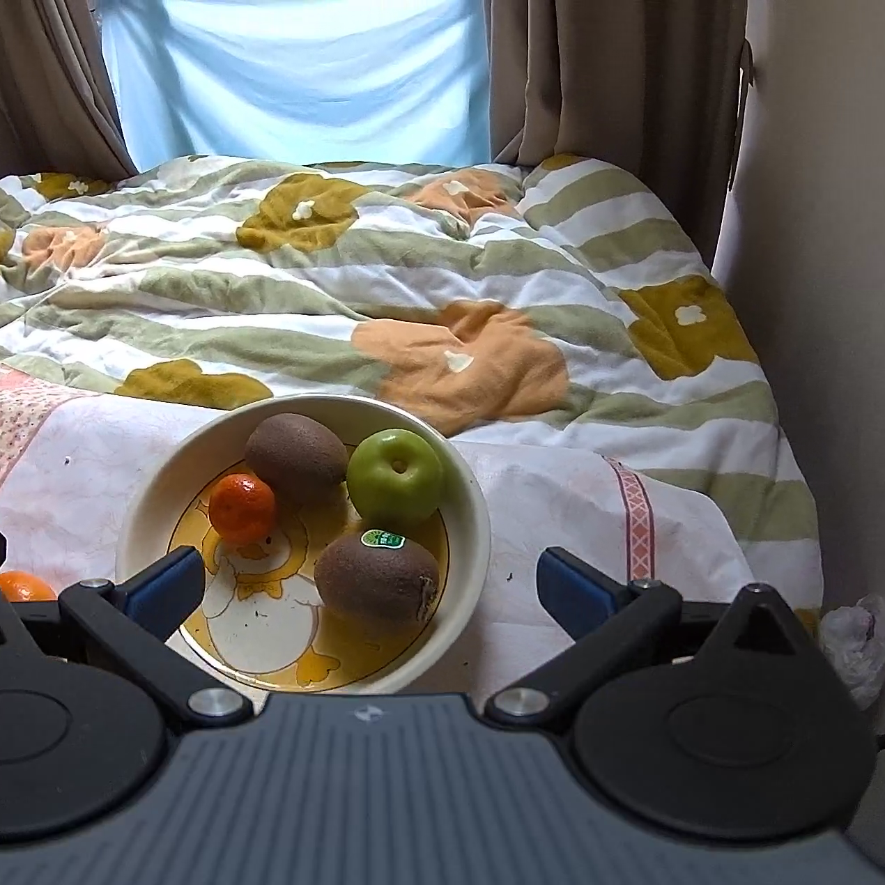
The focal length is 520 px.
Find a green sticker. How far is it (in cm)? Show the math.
Position in the image: (376, 539)
Edges: (361, 537), (405, 541)
Size in the image = √((405 − 361)² + (541 − 537)²) = 44 px
Physical size ≈ 2.1 cm
Depth = focal length × physical size ÷ size in the image = 520 × 2.1 ÷ 44 = 24.8 cm
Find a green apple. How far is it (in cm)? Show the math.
Position in the image: (395, 476)
Edges: (346, 477), (443, 477)
Size in the image = 443 − 346 = 97 px
Physical size ≈ 5.1 cm
Depth = focal length × physical size ÷ size in the image = 520 × 5.1 ÷ 97 = 27.3 cm
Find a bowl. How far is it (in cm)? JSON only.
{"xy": [263, 633], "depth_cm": 25.4}
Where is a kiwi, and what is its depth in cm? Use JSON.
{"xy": [380, 577], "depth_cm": 22.8}
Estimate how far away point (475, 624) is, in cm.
25.5
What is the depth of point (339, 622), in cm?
25.6
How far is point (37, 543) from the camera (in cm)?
30.5
